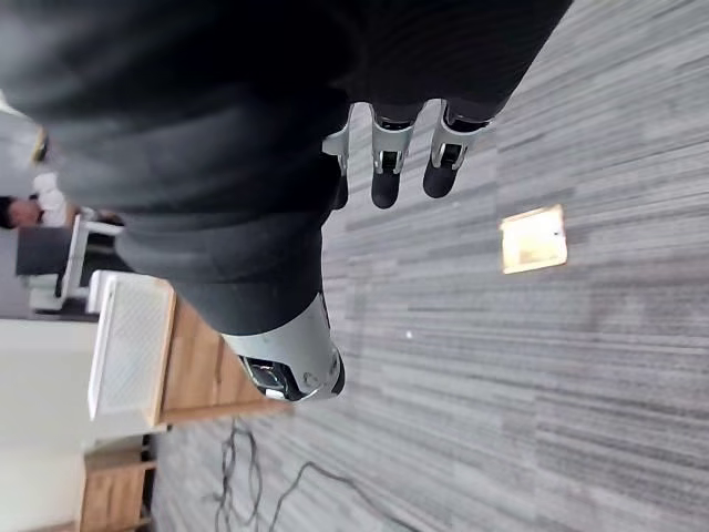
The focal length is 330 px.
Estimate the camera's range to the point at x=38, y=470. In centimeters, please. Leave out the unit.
203.6
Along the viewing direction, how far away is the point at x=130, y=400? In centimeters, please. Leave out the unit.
94.3
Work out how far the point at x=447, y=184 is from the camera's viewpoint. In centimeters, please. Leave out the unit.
18.2
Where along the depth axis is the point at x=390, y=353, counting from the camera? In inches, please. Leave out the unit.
37.2
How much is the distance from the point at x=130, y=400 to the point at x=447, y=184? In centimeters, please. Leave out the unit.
108.4
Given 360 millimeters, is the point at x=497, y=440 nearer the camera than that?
No.
